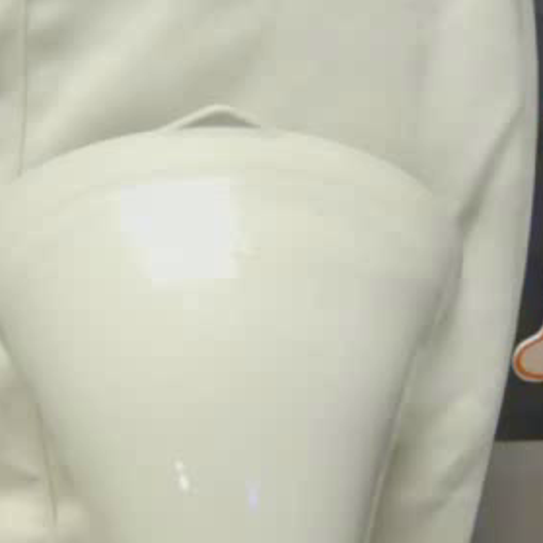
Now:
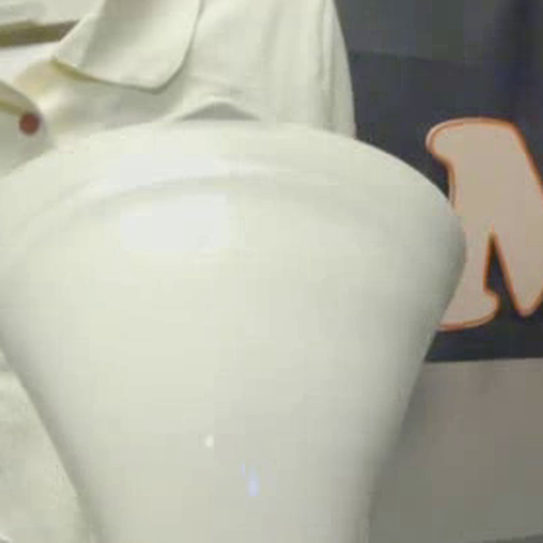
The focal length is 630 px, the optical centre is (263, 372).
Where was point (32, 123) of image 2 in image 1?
out of view
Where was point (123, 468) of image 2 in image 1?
moved
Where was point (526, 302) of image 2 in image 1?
out of view
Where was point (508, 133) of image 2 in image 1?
out of view
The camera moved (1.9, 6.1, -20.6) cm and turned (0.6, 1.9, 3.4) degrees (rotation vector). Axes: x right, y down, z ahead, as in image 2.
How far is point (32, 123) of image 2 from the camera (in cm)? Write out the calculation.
In image 1: out of view, so can't triangulate
Estimated depth ≈ 31.0 cm
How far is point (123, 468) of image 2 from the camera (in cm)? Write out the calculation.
In image 1: it moved, so can't triangulate
Estimated depth ≈ 10.4 cm
